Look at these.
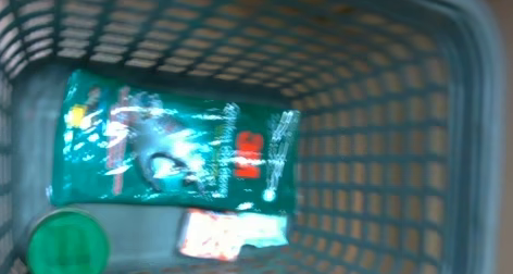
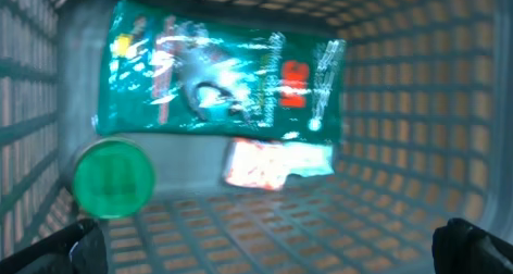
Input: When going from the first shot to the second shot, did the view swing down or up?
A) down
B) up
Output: A
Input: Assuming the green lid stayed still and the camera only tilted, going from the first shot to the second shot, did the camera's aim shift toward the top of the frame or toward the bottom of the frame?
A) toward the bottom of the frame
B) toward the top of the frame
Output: A
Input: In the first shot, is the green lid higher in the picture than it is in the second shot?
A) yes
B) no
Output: B
